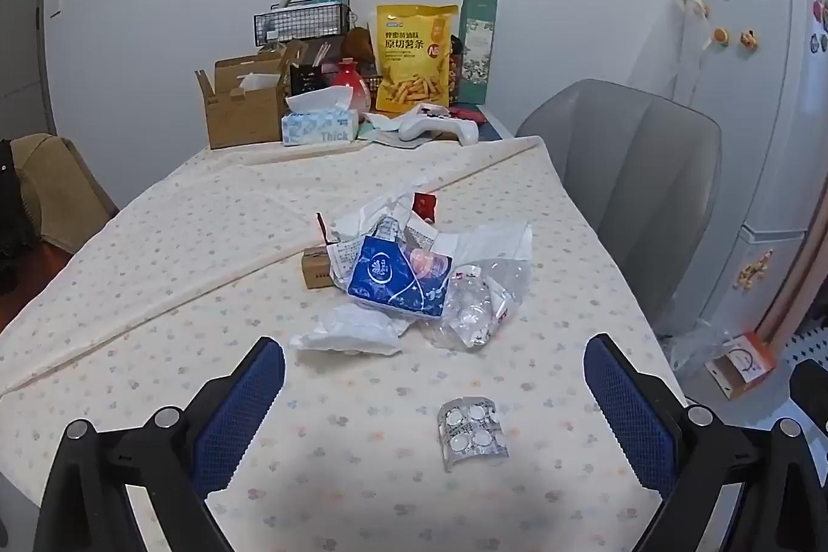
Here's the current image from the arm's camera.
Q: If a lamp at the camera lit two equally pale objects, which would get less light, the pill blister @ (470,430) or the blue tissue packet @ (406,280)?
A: the blue tissue packet
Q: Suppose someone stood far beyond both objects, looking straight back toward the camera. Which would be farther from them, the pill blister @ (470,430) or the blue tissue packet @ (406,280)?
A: the pill blister
